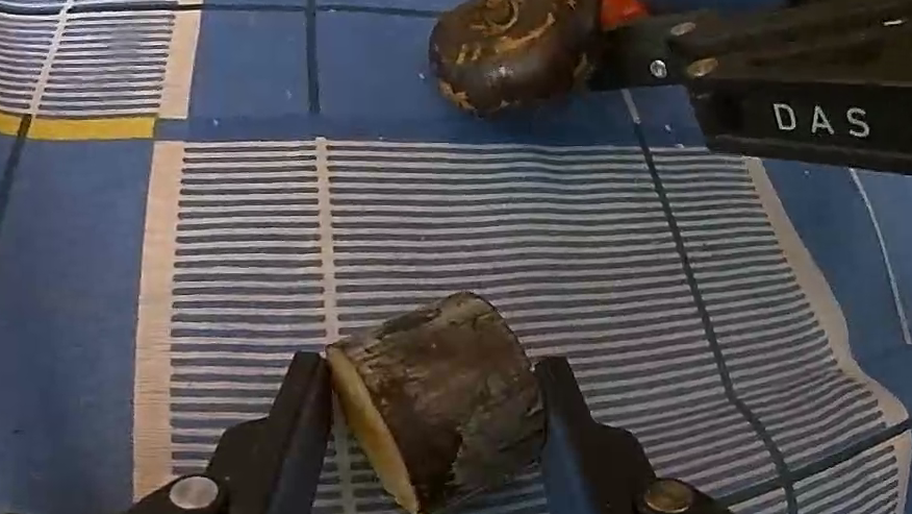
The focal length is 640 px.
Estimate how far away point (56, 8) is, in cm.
16.8
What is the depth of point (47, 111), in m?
0.147
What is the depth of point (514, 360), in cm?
10.4
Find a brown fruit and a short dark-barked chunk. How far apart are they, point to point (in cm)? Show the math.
Brown fruit: pixel (516, 41), depth ~ 15.2 cm
Short dark-barked chunk: pixel (449, 432), depth ~ 9.6 cm
Difference across the image ~ 7.8 cm
Depth difference = 15.2 - 9.6 = 5.6 cm
Distance = sqrt(difference across the image**2 + depth difference**2) = sqrt(7.8**2 + 5.6**2) = 9.6 cm
